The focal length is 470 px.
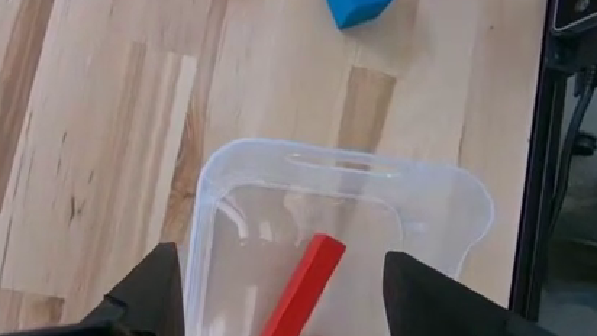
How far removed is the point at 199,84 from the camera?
0.941 ft

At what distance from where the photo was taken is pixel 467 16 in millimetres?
332

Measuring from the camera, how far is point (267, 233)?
0.931 feet

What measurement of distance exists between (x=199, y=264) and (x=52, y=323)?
87 mm

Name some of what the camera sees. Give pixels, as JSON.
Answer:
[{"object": "clear bin", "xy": [449, 204]}]

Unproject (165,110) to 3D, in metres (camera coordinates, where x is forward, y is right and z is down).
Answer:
(0.280, -0.080, -0.034)

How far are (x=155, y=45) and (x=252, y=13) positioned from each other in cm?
6.4

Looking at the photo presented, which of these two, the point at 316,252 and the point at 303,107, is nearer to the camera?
the point at 316,252

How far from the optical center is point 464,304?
77 millimetres

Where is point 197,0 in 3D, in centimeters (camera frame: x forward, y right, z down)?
(29.3, -6.3, -10.3)

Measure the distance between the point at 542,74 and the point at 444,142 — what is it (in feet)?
0.300

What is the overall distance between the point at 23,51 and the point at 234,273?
6.99 inches

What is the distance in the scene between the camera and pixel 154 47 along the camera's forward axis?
28.4cm

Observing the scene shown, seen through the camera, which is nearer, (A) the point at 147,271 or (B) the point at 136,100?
(A) the point at 147,271

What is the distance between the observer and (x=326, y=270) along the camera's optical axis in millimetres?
258

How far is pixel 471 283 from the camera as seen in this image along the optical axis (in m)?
0.308

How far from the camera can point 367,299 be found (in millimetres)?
291

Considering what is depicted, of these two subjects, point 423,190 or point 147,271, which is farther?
point 423,190
